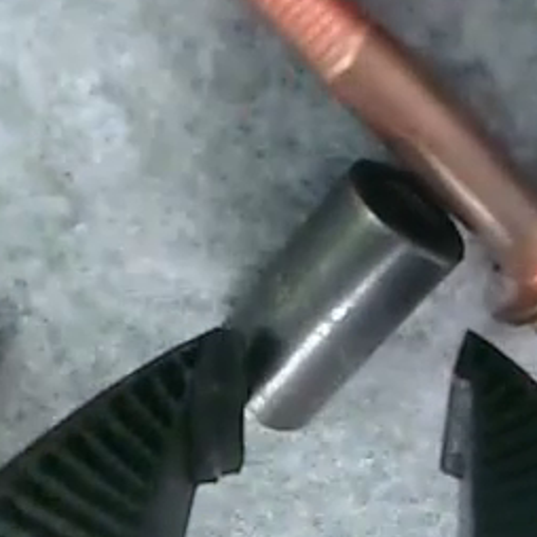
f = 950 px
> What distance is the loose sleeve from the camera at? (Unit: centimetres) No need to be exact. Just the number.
11
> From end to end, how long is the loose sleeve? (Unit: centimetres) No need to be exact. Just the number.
3
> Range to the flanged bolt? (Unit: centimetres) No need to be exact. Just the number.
11
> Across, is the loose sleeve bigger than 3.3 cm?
no
